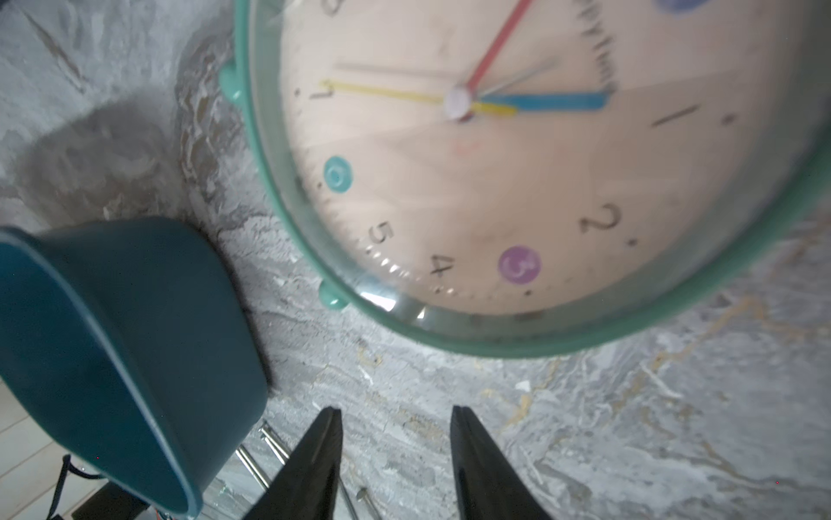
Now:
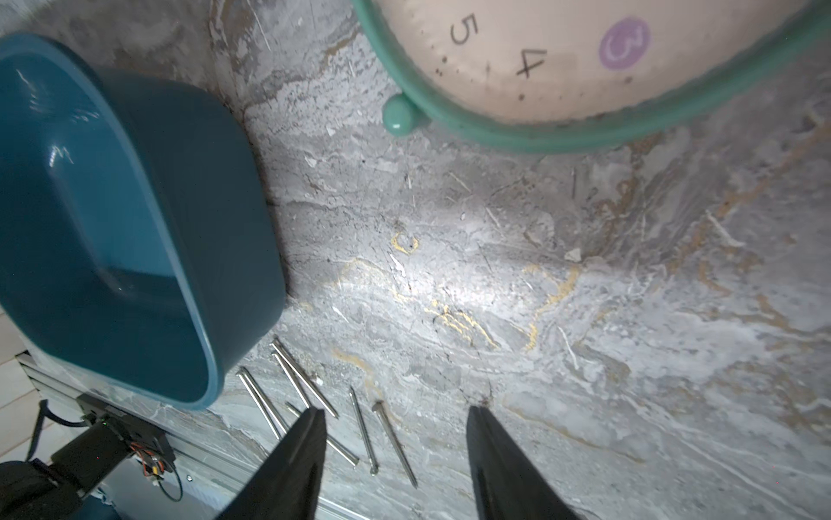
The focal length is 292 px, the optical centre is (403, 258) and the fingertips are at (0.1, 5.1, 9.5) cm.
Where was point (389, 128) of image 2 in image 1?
[328, 302]
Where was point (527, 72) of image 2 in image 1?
[439, 272]
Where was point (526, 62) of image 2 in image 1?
[437, 265]
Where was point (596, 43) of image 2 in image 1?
[495, 260]
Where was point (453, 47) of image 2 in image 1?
[373, 243]
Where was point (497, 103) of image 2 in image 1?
[418, 292]
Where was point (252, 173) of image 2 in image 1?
[228, 288]
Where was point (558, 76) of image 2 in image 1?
[467, 279]
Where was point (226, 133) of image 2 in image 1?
[198, 265]
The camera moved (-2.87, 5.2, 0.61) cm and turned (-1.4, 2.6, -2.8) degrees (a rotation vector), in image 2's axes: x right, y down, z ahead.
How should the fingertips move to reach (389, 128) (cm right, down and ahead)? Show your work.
Match in image 1: (328, 302)
Lens distortion: small
With the camera's turn undone = (328, 302) rotated by (1.4, -2.6, 2.8) degrees = (312, 291)
Parallax in y = 291 - 128 = 163 px
Pixels from centre = 291 - 258 = 33 px
Depth = (focal length * move down - pixels from centre * move ahead) / parallax = (292 * 5.2 - 33 * 0.61) / 163 = (1518.4 - 20.13) / 163 = 1498.27 / 163 = 9.2 cm
Right of the camera ≈ -0.5 cm
Down from the camera ≈ -3.8 cm
From the fingertips = (right, down, depth) - fingertips = (-0.5, -3.8, 9.2) - (0.1, 5.1, 9.5) = (-0.6, -8.9, -0.3) cm
If I closed now, would that point be between the fingertips? no
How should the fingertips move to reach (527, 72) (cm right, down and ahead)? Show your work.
Match in image 1: (439, 272)
Lens distortion: small
With the camera's turn undone = (439, 272) rotated by (1.4, -2.6, 2.8) degrees = (425, 266)
Parallax in y = 266 - 72 = 194 px
Pixels from centre = 266 - 258 = 8 px
Depth = (focal length * move down - pixels from centre * move ahead) / parallax = (292 * 5.2 - 8 * 0.61) / 194 = (1518.4 - 4.88) / 194 = 1513.52 / 194 = 7.8 cm
Right of the camera ≈ 3.4 cm
Down from the camera ≈ -4.7 cm
From the fingertips = (right, down, depth) - fingertips = (3.4, -4.7, 7.8) - (0.1, 5.1, 9.5) = (3.3, -9.8, -1.7) cm
If I closed now, would that point be between the fingertips? no
